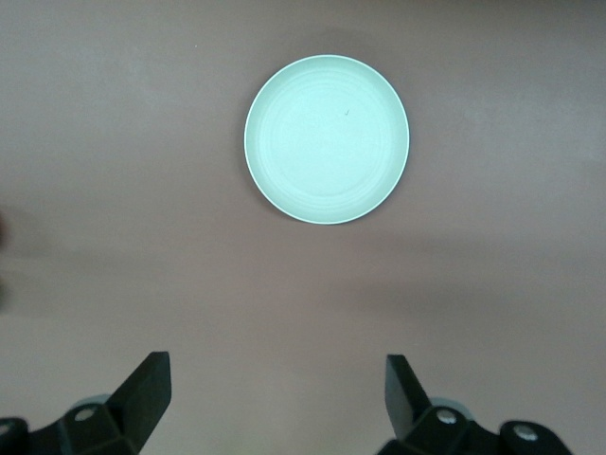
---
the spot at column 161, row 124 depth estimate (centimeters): 52
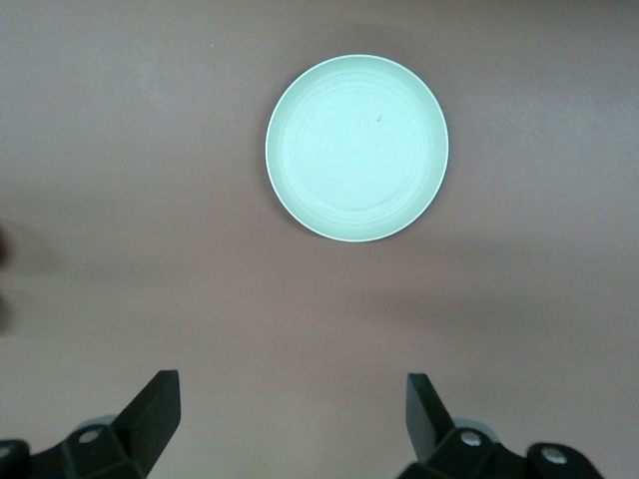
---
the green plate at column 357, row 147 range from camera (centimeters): 49
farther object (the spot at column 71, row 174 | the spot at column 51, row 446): spot at column 51, row 446
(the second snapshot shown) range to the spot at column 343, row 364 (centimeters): 57
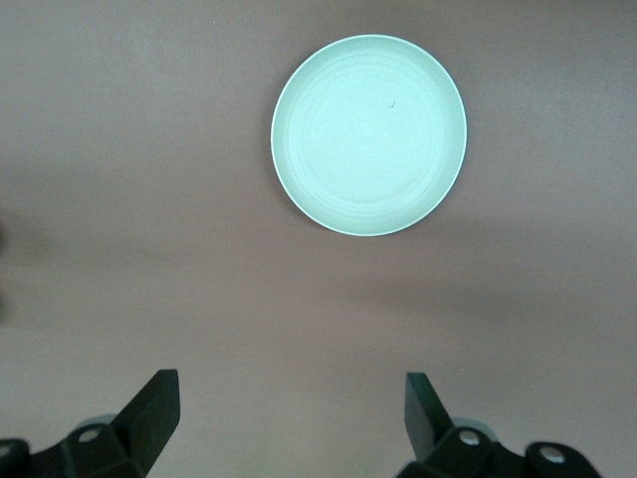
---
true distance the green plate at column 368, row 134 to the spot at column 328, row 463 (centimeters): 50
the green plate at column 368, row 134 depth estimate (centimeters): 46
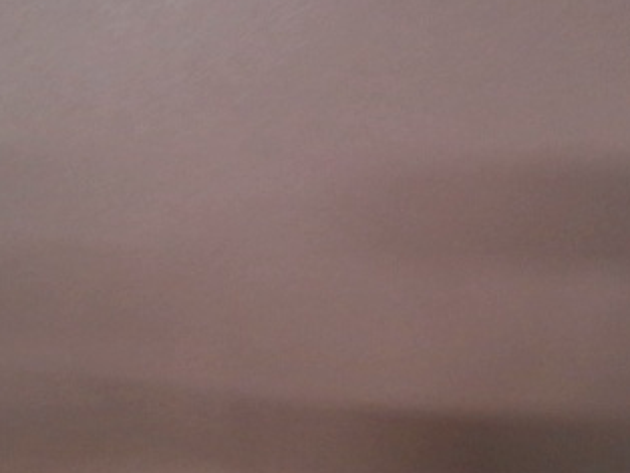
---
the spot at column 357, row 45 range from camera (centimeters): 24
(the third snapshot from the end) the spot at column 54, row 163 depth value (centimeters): 51
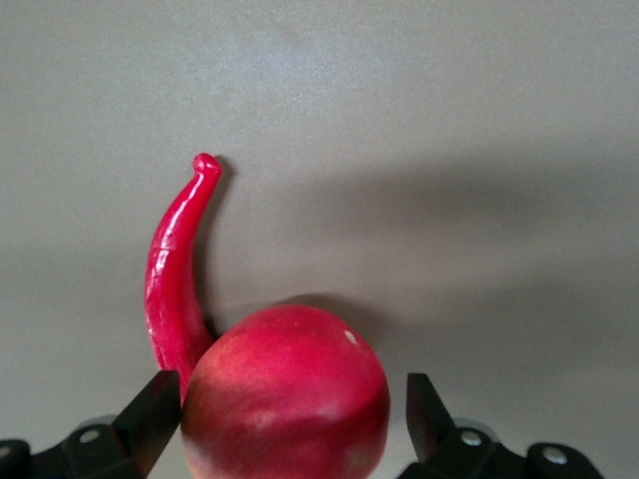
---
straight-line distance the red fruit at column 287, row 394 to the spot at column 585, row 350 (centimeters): 14
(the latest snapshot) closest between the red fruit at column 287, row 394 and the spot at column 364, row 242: red fruit at column 287, row 394
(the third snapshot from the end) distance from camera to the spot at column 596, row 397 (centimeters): 56
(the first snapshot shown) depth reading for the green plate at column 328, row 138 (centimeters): 52
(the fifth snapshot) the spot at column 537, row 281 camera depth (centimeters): 16
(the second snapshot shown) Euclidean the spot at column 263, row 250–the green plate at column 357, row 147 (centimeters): 19
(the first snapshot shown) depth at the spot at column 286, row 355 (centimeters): 60
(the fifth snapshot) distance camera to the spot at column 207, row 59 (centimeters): 16
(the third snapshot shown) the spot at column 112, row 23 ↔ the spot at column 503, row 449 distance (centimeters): 53
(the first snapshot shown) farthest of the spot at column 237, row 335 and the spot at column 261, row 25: spot at column 237, row 335
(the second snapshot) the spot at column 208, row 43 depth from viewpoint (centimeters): 47
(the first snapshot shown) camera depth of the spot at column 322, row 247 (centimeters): 56
